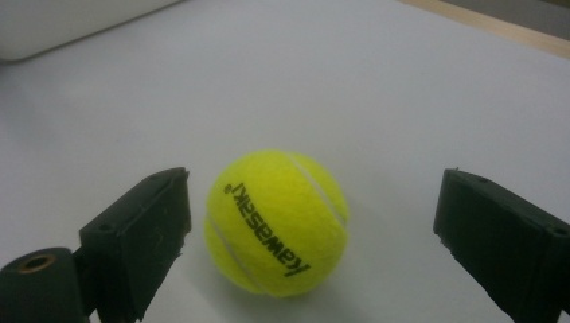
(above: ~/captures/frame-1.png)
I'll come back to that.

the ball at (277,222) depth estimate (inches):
4
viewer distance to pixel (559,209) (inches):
8
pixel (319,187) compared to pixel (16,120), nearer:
pixel (319,187)
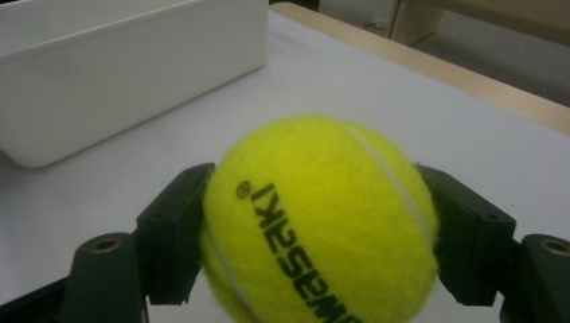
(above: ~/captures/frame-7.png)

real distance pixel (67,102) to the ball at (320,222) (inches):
10
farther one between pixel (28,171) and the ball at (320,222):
pixel (28,171)
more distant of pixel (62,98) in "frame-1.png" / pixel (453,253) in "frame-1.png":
pixel (62,98) in "frame-1.png"
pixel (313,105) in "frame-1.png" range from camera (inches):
10
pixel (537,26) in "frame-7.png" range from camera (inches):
49
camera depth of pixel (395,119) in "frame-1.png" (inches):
9
